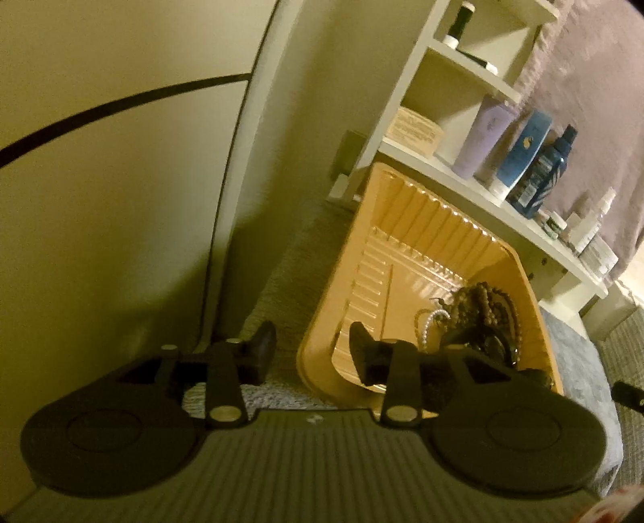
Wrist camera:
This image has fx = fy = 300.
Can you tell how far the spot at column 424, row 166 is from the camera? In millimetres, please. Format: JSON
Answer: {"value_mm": 308}
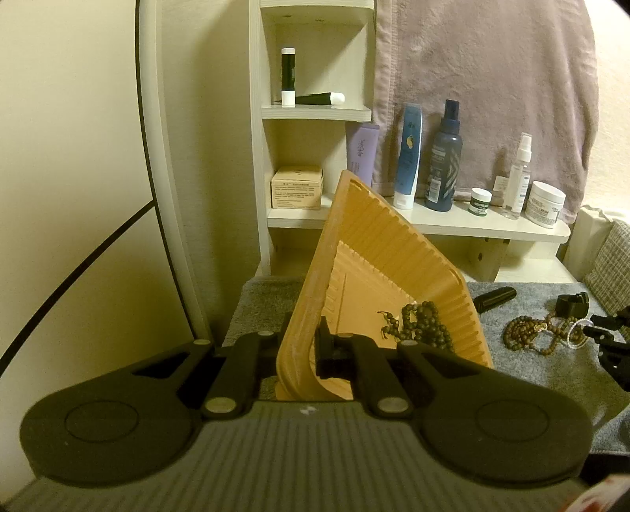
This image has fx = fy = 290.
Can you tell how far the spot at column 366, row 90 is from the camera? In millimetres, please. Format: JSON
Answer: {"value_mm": 341}
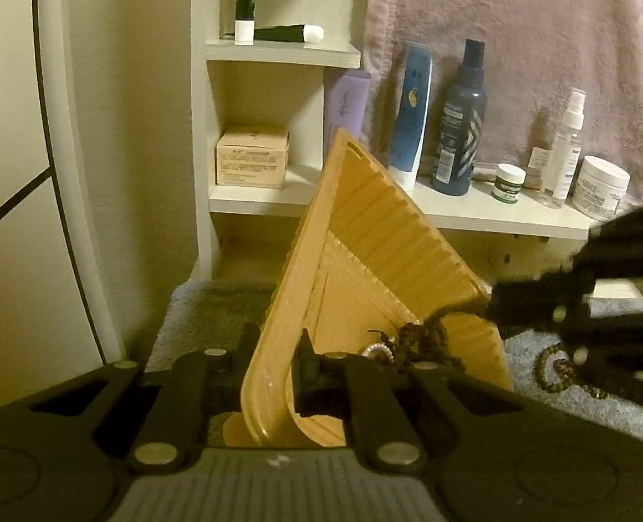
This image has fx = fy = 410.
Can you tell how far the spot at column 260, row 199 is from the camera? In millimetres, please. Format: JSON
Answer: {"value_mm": 348}
